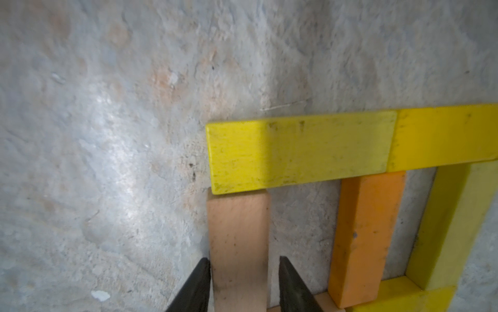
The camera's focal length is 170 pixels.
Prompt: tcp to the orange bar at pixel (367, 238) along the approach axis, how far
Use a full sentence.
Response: In the pointing direction, the distance still to close between the jaws and the orange bar at pixel (367, 238) is 1.3cm.

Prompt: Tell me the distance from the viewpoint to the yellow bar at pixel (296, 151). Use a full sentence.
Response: The distance between the lens and the yellow bar at pixel (296, 151) is 8.1cm.

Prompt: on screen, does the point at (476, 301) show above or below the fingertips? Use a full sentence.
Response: In the picture, the point at (476, 301) is below the fingertips.

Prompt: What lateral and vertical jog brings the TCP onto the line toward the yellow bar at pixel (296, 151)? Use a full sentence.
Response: To point right at the yellow bar at pixel (296, 151), I need to shift 2.5cm to the right and 5.7cm up.

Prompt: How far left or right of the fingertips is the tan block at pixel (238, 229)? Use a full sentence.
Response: The lateral move that lines the hand up with the tan block is 0.2cm to the left.

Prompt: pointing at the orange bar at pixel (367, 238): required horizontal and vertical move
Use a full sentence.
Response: Lining up the fingers on the orange bar at pixel (367, 238) means moving them 7.4cm to the right and 0.5cm up.

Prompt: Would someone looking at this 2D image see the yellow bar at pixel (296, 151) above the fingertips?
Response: Yes.

